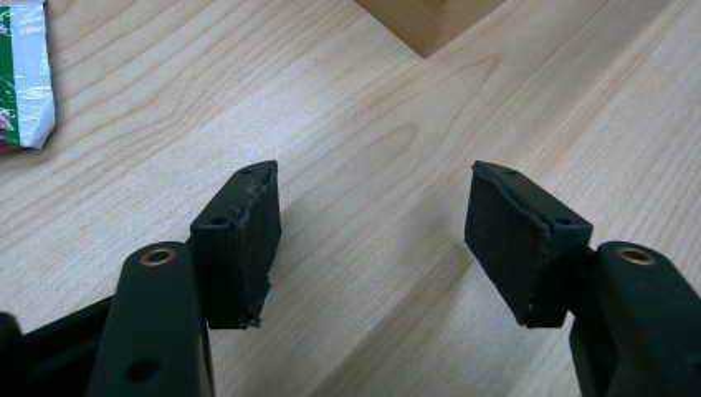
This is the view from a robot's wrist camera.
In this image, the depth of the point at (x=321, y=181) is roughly 0.114 meters.
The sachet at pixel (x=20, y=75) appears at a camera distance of 0.115 meters.
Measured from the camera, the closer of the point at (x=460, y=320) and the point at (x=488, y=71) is the point at (x=460, y=320).
